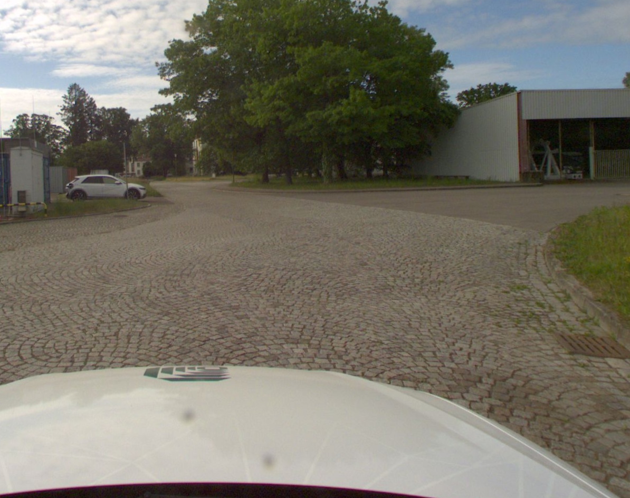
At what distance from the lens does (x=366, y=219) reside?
15093mm

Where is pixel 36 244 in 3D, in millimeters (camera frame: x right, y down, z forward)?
(-7122, 3, 12052)

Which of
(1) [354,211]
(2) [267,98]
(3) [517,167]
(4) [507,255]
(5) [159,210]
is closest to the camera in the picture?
(4) [507,255]

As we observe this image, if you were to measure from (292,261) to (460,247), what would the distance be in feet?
11.3

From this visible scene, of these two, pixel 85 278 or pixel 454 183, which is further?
pixel 454 183

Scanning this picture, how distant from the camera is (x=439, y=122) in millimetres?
38744

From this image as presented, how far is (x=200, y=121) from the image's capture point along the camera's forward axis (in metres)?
43.1

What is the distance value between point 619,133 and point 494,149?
25127 mm

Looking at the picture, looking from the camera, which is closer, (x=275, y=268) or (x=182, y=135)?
(x=275, y=268)

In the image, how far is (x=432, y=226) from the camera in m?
13.8

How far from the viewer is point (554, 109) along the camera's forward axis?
35120mm

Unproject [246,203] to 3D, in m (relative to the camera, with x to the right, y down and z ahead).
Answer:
(-3.34, -2.09, 24.31)

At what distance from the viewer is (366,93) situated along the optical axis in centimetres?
3690

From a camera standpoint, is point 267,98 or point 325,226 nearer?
point 325,226

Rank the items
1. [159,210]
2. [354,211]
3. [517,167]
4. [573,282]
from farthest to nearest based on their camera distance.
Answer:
1. [517,167]
2. [159,210]
3. [354,211]
4. [573,282]

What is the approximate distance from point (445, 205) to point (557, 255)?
36.0ft

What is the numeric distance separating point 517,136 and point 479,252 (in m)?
27.7

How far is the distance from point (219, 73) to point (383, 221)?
2775cm

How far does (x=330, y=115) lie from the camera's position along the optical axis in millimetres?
31547

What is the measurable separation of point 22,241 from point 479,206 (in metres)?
15.0

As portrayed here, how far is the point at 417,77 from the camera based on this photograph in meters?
39.5

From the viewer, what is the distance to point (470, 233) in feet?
40.8

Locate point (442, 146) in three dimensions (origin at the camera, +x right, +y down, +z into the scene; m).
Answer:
(9.17, -7.86, 42.00)
